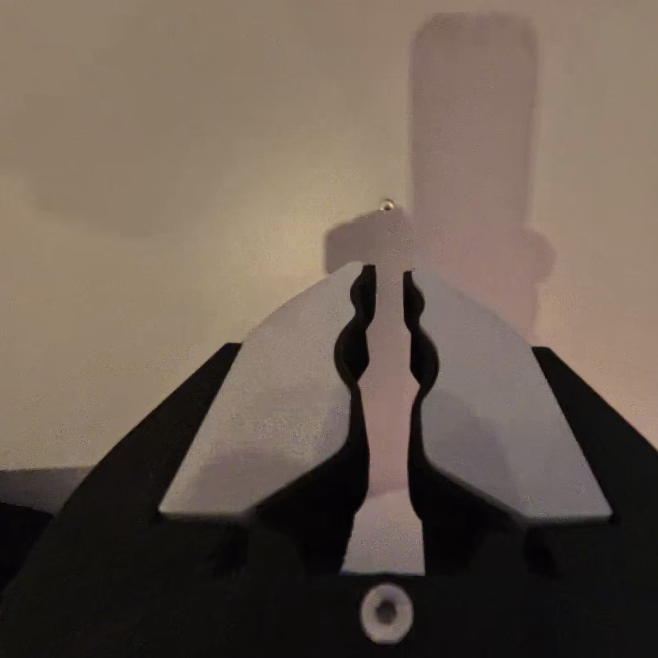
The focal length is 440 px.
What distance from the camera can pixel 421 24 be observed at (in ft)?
0.52

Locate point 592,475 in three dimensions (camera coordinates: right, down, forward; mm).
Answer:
(41, 23, 64)

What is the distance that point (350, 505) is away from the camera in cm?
7.7

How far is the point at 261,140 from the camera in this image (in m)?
0.18

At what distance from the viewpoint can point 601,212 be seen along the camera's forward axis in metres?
0.17

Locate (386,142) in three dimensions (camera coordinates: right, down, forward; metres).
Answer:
(0.024, -0.076, 0.174)

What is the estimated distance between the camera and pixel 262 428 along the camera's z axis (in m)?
0.08

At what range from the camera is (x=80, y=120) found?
185 millimetres

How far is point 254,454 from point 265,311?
0.13 m

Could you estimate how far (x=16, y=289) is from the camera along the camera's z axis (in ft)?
0.70

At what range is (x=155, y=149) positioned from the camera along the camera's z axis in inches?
7.30

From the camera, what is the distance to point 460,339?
0.09 m

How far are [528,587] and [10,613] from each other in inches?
2.37

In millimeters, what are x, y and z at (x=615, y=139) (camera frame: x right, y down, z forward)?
(118, -78, 162)
